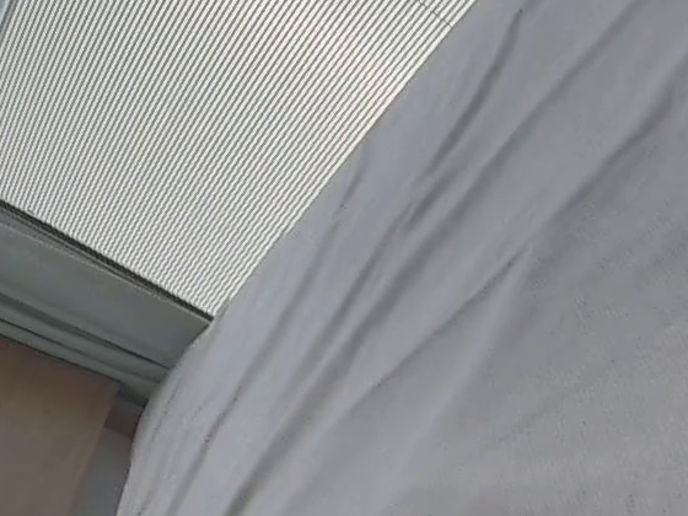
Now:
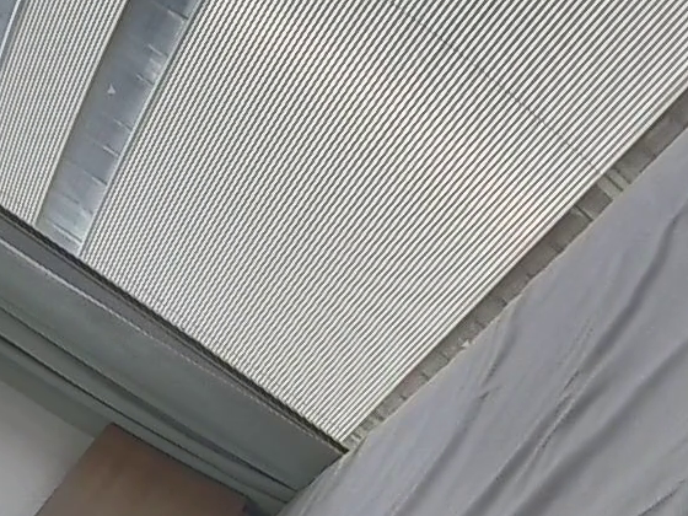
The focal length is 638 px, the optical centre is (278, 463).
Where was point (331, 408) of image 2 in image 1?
[204, 284]
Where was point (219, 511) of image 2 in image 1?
[91, 400]
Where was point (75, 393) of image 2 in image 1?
out of view
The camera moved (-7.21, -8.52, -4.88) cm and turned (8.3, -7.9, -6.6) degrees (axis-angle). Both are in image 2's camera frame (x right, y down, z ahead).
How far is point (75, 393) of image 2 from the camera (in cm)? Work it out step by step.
Match in image 1: out of view, so can't triangulate
Estimated depth: about 148.0 cm
